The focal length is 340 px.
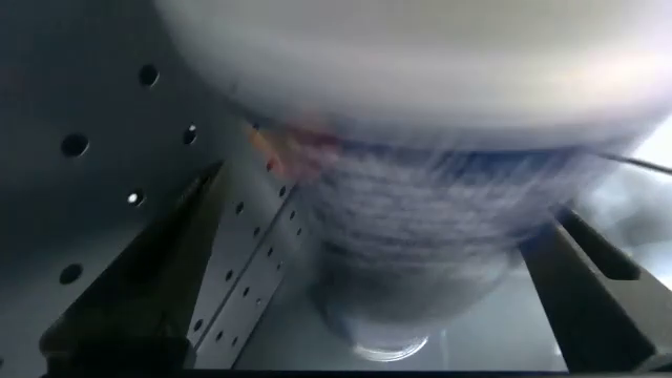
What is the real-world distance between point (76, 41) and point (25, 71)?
0.45 inches

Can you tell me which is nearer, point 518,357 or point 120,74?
point 120,74

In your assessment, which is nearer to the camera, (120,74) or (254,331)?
(120,74)

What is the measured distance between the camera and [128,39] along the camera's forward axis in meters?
0.080

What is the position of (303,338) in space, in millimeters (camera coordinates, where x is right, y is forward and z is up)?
(-19, 198, -84)

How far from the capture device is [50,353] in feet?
0.202

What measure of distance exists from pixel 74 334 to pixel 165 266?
2.1cm

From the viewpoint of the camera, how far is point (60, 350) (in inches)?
2.43

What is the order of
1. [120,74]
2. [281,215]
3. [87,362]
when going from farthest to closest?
[281,215]
[120,74]
[87,362]

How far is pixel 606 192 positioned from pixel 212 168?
268mm

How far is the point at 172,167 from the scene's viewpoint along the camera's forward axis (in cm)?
10.4

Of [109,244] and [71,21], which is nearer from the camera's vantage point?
[71,21]

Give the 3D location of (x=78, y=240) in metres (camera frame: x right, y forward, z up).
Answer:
(-0.066, 0.086, -0.012)

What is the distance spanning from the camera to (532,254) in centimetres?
10.1

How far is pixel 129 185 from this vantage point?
93 millimetres

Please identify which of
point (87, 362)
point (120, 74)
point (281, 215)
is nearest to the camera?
point (87, 362)

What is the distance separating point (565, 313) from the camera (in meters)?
0.087

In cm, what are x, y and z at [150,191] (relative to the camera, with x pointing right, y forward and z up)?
(-5.4, 10.0, 0.0)

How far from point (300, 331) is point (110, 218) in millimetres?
137

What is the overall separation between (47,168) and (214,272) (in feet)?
0.254

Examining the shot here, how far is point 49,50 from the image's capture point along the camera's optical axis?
6.8 cm

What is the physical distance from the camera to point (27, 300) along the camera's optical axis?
8.1cm

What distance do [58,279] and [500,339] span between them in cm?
20.3
